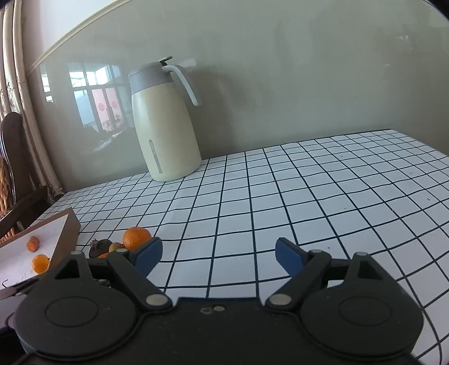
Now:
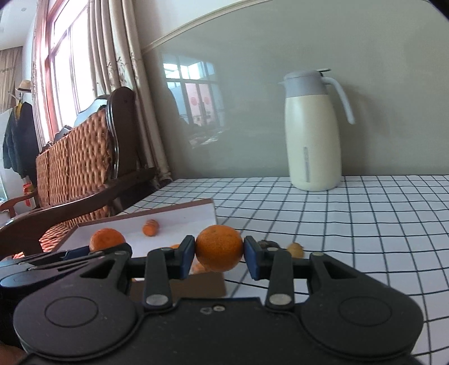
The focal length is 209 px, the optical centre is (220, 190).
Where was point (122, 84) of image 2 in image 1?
[12, 109]
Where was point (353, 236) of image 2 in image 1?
[188, 221]
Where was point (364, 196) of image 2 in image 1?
[220, 176]
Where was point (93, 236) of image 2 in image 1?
out of view
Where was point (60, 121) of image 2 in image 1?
out of view
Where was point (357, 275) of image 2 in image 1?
on the gripper
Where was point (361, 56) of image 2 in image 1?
[217, 34]
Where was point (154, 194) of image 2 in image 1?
[46, 212]
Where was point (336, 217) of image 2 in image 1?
[179, 204]
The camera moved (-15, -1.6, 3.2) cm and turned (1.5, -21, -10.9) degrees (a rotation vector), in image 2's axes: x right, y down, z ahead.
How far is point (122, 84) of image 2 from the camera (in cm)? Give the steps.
Match in image 1: (12, 109)
Lens distortion: too large to triangulate
Depth by eye ≈ 71.0 cm
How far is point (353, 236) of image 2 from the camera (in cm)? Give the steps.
Match in image 1: (188, 221)
Lens distortion: too large to triangulate
Depth by eye ≈ 27.0 cm
